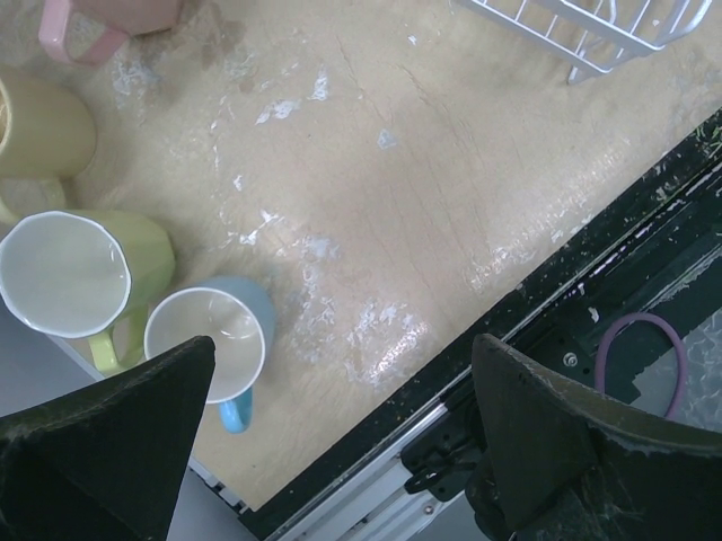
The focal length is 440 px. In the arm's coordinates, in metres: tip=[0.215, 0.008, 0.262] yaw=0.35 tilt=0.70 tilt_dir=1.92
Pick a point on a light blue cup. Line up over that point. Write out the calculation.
Light blue cup: at (244, 337)
Where the gripper would land: (353, 264)
Offset right in the picture ≈ -0.100 m
Offset up in the picture ≈ -0.067 m
Picture right, in the arm's axes = (cos(yaw), sin(yaw)) = (cos(0.35), sin(0.35)) = (0.939, 0.343)
Picture up, in the arm's axes = (-sin(yaw), cos(yaw)) = (-0.343, 0.939)
Move = offset right × picture right + offset up × picture up = -0.100 × (0.939, 0.343) + (-0.067) × (-0.343, 0.939) = (-0.071, -0.097) m
Target = tip + move = (0.215, 0.008) + (-0.071, -0.097) = (0.144, -0.089) m
Distance to move = √((-0.071)² + (-0.097)²) = 0.120 m
Lined up before the move (within 0.02 m)? 0.120 ≥ 0.02, so no
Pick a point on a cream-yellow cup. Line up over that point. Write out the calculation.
Cream-yellow cup: at (46, 124)
Where the gripper would land: (353, 264)
Offset right in the picture ≈ -0.218 m
Offset up in the picture ≈ 0.107 m
Picture right, in the arm's axes = (cos(yaw), sin(yaw)) = (cos(0.35), sin(0.35)) = (0.939, 0.343)
Picture up, in the arm's axes = (-sin(yaw), cos(yaw)) = (-0.343, 0.939)
Move = offset right × picture right + offset up × picture up = -0.218 × (0.939, 0.343) + 0.107 × (-0.343, 0.939) = (-0.241, 0.026) m
Target = tip + move = (0.215, 0.008) + (-0.241, 0.026) = (-0.026, 0.034) m
Distance to move = √((-0.241)² + 0.026²) = 0.242 m
Lined up before the move (within 0.02 m)? 0.242 ≥ 0.02, so no
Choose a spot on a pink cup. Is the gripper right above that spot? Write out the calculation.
Pink cup: at (126, 17)
Where the gripper would land: (353, 264)
Offset right in the picture ≈ -0.157 m
Offset up in the picture ≈ 0.180 m
Picture right, in the arm's axes = (cos(yaw), sin(yaw)) = (cos(0.35), sin(0.35)) = (0.939, 0.343)
Picture up, in the arm's axes = (-sin(yaw), cos(yaw)) = (-0.343, 0.939)
Move = offset right × picture right + offset up × picture up = -0.157 × (0.939, 0.343) + 0.180 × (-0.343, 0.939) = (-0.209, 0.115) m
Target = tip + move = (0.215, 0.008) + (-0.209, 0.115) = (0.006, 0.123) m
Distance to move = √((-0.209)² + 0.115²) = 0.239 m
Lined up (within 0.02 m)? 0.239 ≥ 0.02, so no
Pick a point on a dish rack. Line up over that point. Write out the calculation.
Dish rack: at (598, 34)
Where the gripper would land: (353, 264)
Offset right in the picture ≈ 0.160 m
Offset up in the picture ≈ 0.163 m
Picture right, in the arm's axes = (cos(yaw), sin(yaw)) = (cos(0.35), sin(0.35)) = (0.939, 0.343)
Picture up, in the arm's axes = (-sin(yaw), cos(yaw)) = (-0.343, 0.939)
Move = offset right × picture right + offset up × picture up = 0.160 × (0.939, 0.343) + 0.163 × (-0.343, 0.939) = (0.094, 0.208) m
Target = tip + move = (0.215, 0.008) + (0.094, 0.208) = (0.309, 0.216) m
Distance to move = √(0.094² + 0.208²) = 0.228 m
Lined up before the move (within 0.02 m)? 0.228 ≥ 0.02, so no
